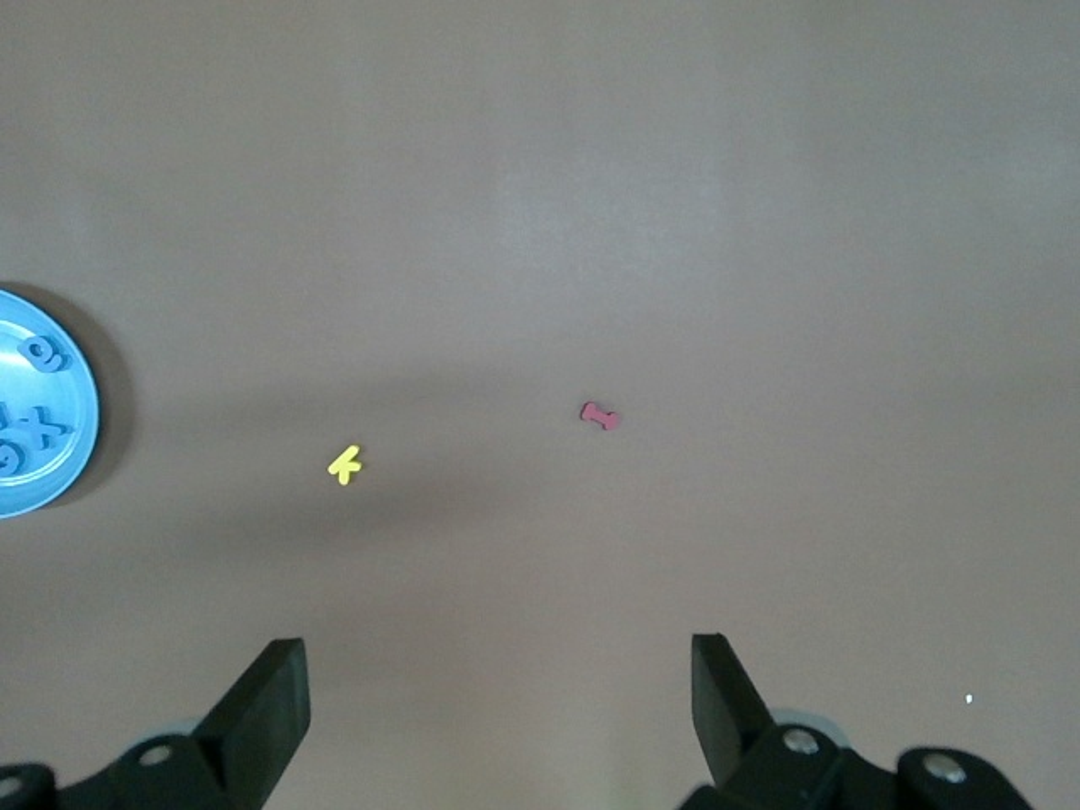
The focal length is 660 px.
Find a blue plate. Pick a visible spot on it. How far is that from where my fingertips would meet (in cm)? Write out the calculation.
Where the fingertips would meet: pixel (500, 645), depth ≈ 16.4 cm
Blue plate: pixel (51, 414), depth ≈ 55.6 cm
Ahead = object depth − fingertip depth = 55.6 − 16.4 = 39.2 cm
Right of the fingertips ≈ -41.2 cm
Down from the fingertips ≈ -5.4 cm
Straight-line distance = √(ahead² + right² + down²) = √(39.2² + (-41.2)² + (-5.4)²) = 57.1 cm
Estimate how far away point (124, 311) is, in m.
0.550
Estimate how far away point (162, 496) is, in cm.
57.9
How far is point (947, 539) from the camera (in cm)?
65.2
